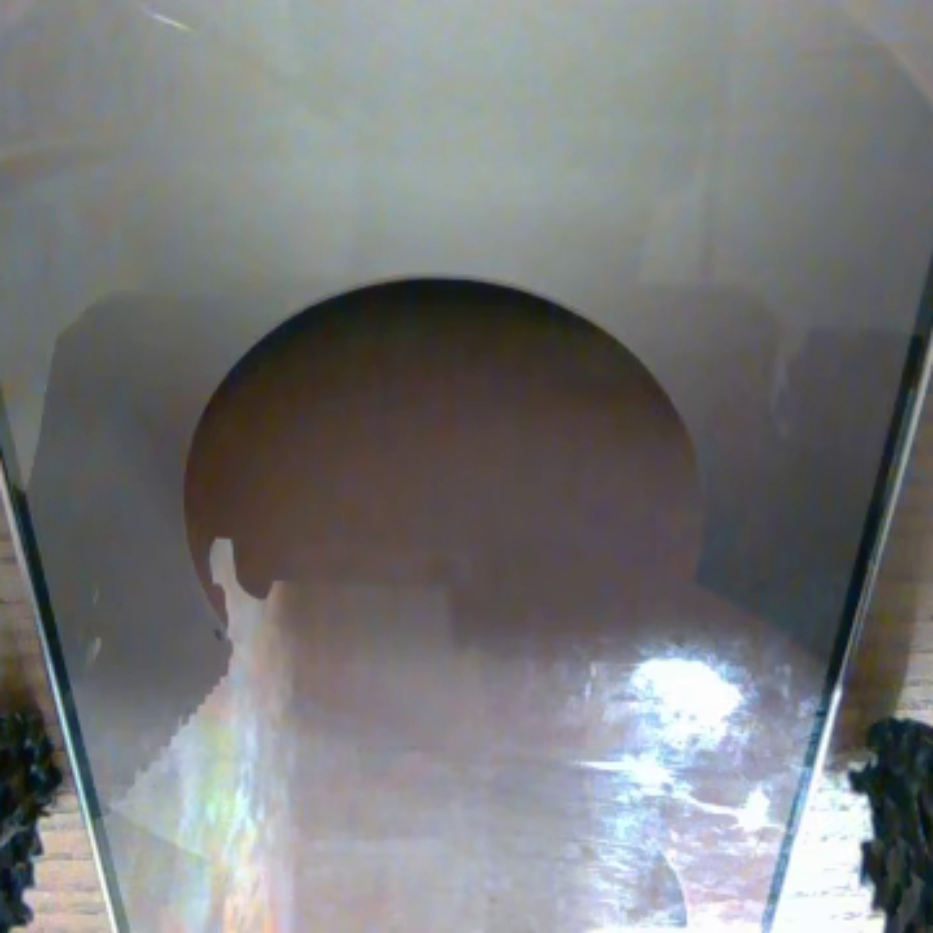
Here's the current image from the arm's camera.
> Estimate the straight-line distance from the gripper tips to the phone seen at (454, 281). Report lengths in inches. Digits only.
2.2
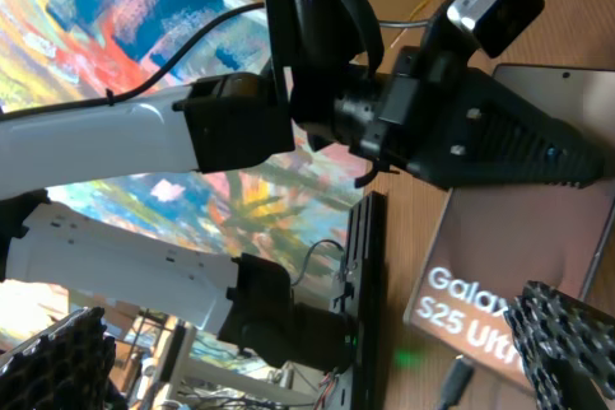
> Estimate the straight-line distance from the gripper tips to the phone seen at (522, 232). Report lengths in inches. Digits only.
6.1
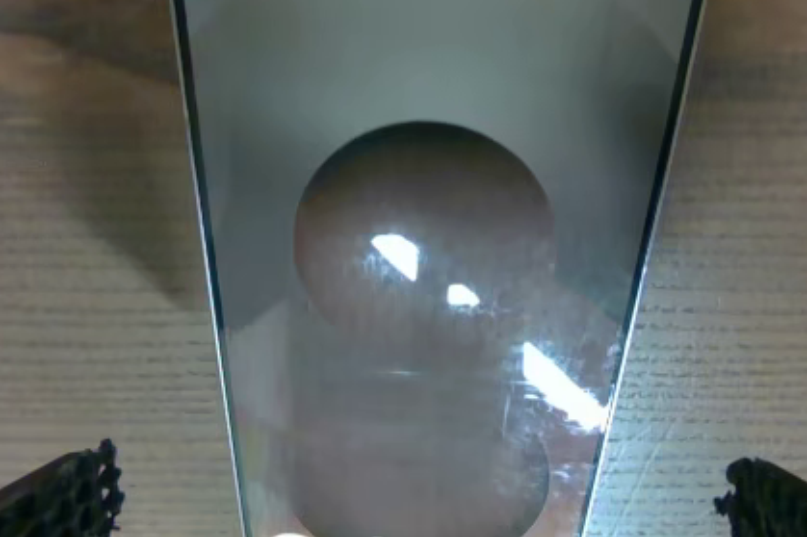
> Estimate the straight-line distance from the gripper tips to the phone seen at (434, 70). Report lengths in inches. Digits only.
2.6
